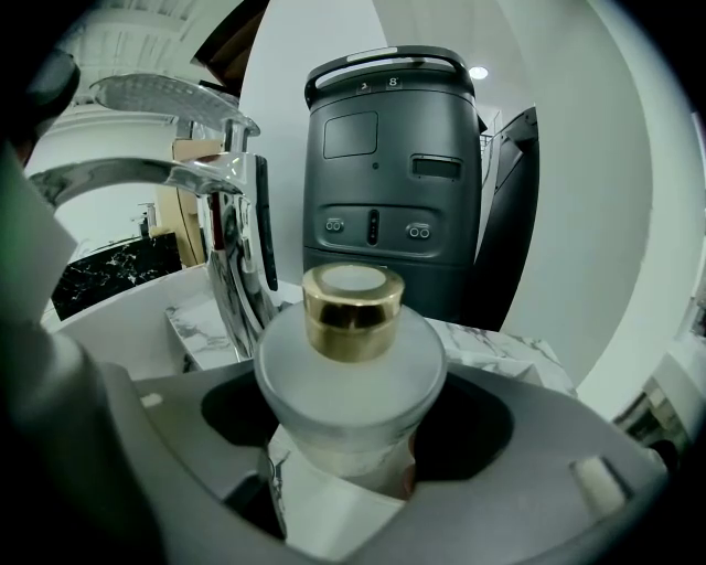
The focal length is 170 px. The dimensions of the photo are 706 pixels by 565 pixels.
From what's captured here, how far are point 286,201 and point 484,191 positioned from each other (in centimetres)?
87.9

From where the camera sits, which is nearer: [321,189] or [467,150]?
[467,150]

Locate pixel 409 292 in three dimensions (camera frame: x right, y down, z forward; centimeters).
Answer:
(15.2, 4.1, 43.3)

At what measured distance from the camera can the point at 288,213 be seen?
64.4 cm

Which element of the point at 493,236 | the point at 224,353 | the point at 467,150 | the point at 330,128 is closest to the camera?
the point at 224,353

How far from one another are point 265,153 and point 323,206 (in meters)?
0.33

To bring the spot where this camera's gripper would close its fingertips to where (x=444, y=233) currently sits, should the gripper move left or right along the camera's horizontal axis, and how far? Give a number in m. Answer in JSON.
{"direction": "right", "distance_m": 0.226}

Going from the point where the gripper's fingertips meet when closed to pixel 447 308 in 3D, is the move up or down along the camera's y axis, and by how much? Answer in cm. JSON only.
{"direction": "down", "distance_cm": 3.1}

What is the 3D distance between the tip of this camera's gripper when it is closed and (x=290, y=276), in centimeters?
68.1

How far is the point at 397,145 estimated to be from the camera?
32.9 centimetres

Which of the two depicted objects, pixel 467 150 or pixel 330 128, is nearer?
pixel 467 150

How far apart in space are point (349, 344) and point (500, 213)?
2.529 ft

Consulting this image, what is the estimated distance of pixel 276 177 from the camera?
546 millimetres

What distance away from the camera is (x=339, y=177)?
0.41 meters

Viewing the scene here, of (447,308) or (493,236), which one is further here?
(493,236)

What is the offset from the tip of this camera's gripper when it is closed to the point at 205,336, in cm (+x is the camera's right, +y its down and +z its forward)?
(-14.4, 0.7, 2.8)

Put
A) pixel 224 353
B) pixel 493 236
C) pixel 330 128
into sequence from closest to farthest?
pixel 224 353 → pixel 330 128 → pixel 493 236

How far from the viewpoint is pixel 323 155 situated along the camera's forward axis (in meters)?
0.41

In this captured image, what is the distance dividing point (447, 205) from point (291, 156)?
0.62 meters

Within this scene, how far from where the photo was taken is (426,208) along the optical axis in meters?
0.36

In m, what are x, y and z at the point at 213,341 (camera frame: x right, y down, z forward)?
(-0.137, 0.063, 0.130)

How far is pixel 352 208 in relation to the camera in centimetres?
42.1

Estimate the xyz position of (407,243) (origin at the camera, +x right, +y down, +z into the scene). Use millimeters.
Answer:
(136, -85, 399)

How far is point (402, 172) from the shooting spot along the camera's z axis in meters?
0.35

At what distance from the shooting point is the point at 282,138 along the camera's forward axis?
1.680 ft

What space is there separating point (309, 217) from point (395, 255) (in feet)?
0.97

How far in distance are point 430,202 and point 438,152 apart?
0.399ft
